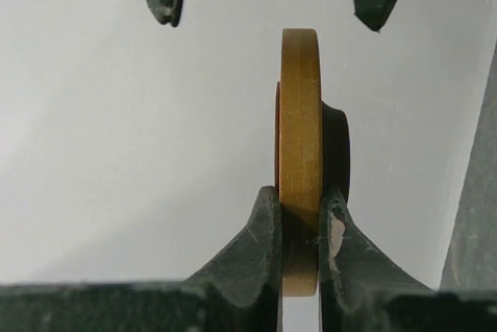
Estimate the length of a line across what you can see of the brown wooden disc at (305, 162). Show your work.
Real size ≈ 1.3 cm
Edges: (276, 162), (322, 162)
Apparent size = 322 - 276 = 46 px
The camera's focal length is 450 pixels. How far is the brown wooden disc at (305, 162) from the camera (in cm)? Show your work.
Distance = focal length * real size / apparent size = 450 * 1.3 / 46 = 12.7 cm
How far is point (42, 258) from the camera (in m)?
0.676
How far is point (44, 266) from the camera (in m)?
0.679
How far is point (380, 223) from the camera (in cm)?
69.6
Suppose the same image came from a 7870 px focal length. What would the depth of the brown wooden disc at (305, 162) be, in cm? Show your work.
Distance = focal length * real size / apparent size = 7870 * 1.3 / 46 = 222.4 cm
